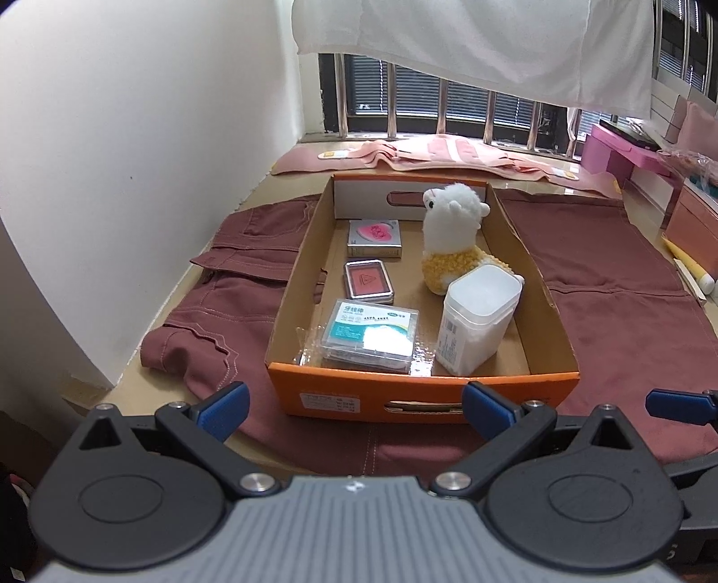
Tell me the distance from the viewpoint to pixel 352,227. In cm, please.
around 44.4 cm
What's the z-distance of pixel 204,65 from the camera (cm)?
around 37.9 cm
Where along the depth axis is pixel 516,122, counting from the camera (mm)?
around 836 mm
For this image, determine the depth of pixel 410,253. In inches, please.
around 16.8 in
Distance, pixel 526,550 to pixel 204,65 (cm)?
around 58.8 cm
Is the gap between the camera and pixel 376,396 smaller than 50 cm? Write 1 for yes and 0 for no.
1
